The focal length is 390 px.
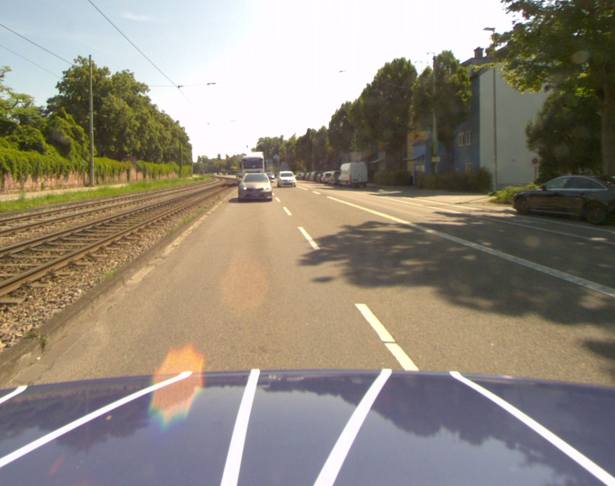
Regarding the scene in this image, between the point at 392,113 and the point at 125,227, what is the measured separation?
33216mm

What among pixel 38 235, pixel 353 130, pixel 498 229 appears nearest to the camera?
pixel 38 235

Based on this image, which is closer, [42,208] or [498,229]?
[498,229]

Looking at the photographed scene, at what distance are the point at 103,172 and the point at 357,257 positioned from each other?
3450 cm

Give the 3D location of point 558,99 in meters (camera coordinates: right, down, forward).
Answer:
(11.03, -6.52, 18.19)

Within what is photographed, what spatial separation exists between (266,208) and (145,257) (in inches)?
393

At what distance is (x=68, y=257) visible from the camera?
24.4ft

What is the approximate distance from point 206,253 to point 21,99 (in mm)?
40722

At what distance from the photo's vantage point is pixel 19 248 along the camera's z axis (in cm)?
813

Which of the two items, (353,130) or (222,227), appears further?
(353,130)

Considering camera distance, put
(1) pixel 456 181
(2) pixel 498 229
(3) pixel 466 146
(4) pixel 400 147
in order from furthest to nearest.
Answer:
(4) pixel 400 147 > (3) pixel 466 146 > (1) pixel 456 181 > (2) pixel 498 229

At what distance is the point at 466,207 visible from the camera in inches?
759

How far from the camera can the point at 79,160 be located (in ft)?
95.0

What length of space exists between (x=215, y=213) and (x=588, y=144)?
18247 millimetres

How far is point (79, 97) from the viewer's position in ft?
154

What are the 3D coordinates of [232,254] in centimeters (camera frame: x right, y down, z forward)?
(-155, 21, 784)

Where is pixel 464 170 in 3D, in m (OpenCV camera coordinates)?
(13.24, -6.48, 35.21)

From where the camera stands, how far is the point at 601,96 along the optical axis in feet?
52.5

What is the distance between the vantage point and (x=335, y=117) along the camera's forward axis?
61.4 m

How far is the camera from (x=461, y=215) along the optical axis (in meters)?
15.2

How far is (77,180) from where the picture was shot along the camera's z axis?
97.0 feet

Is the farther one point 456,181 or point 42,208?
point 456,181

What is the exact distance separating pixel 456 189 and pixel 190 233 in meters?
26.7
